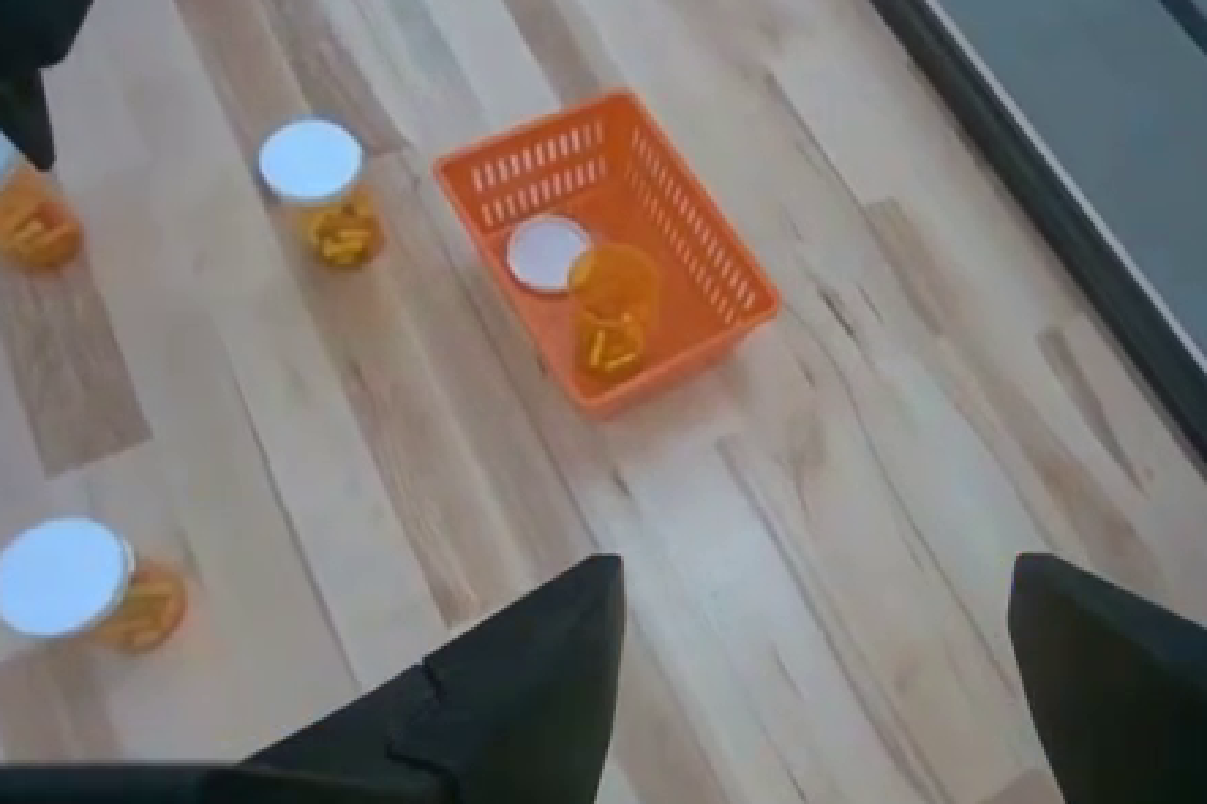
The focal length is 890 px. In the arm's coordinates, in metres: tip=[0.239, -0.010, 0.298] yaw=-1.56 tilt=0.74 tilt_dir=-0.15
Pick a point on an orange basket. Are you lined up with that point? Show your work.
Orange basket: at (677, 213)
Where the gripper would land if lowered vertically: (658, 723)
Offset right in the picture ≈ -0.001 m
Offset up in the picture ≈ 0.257 m
Picture right, in the arm's axes = (cos(yaw), sin(yaw)) = (cos(-1.56), sin(-1.56)) = (0.011, -1.000)
Picture up, in the arm's axes = (-sin(yaw), cos(yaw)) = (1.000, 0.011)
Move = offset right × picture right + offset up × picture up = -0.001 × (0.011, -1.000) + 0.257 × (1.000, 0.011) = (0.257, 0.004) m
New position = tip + move = (0.239, -0.010) + (0.257, 0.004) = (0.496, -0.006) m
Distance to move = √(0.257² + 0.004²) = 0.257 m
Lined up (within 0.02 m)? 0.257 ≥ 0.02, so no
